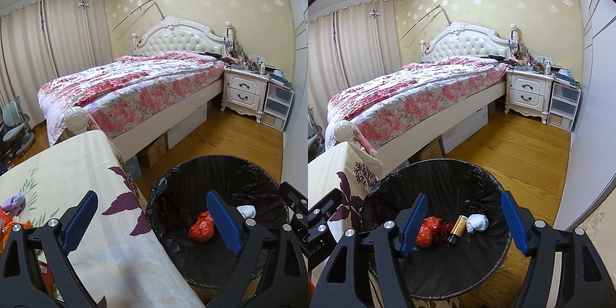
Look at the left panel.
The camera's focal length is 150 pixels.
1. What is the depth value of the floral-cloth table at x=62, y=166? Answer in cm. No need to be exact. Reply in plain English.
Seen from the camera, the floral-cloth table at x=62, y=166 lies at a depth of 23 cm.
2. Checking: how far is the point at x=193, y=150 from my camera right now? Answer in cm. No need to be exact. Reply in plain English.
From the lens, the point at x=193, y=150 is about 117 cm away.
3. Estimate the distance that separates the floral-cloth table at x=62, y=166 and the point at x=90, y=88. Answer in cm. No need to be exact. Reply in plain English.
The vector from the floral-cloth table at x=62, y=166 to the point at x=90, y=88 has a length of 52 cm.
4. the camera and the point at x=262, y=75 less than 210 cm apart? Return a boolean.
true
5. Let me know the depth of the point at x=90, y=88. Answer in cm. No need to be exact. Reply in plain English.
The camera is separated from the point at x=90, y=88 by 61 cm.
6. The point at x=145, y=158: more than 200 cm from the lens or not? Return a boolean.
false
